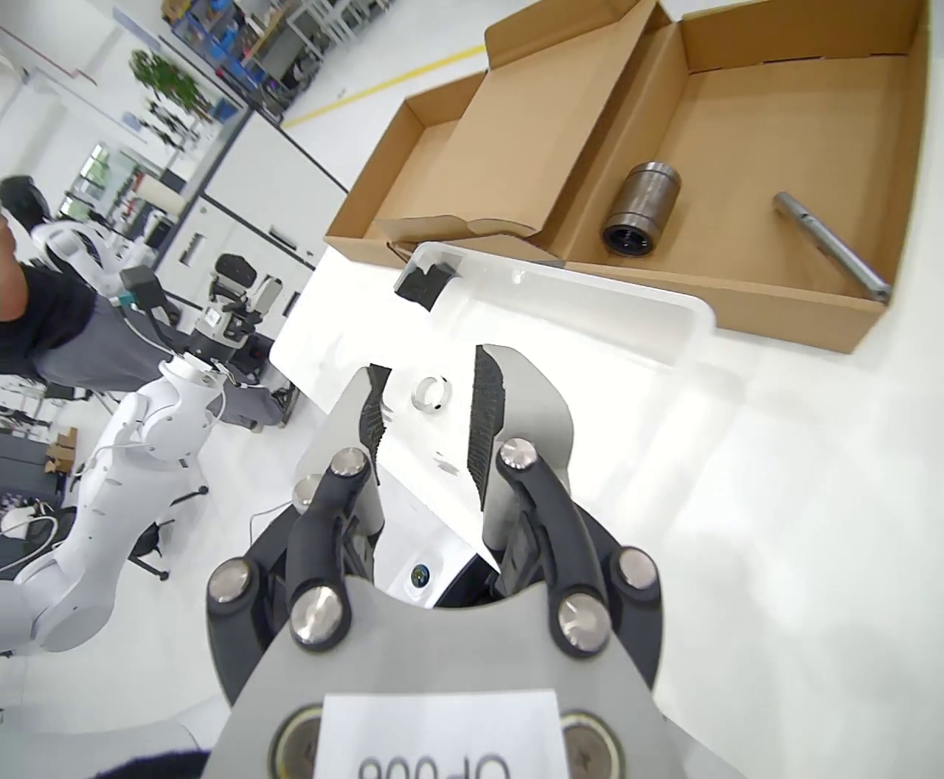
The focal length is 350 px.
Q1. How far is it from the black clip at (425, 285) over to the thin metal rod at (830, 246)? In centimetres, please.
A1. The distance from the black clip at (425, 285) to the thin metal rod at (830, 246) is 35 centimetres.

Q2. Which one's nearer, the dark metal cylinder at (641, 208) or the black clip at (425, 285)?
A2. Between the dark metal cylinder at (641, 208) and the black clip at (425, 285), the one closer to the camera is the dark metal cylinder.

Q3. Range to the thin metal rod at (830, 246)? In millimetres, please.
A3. The distance from the camera to the thin metal rod at (830, 246) is 224 millimetres.

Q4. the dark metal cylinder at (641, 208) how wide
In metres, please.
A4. To grasp the dark metal cylinder at (641, 208), the gripper must open about 0.05 metres.

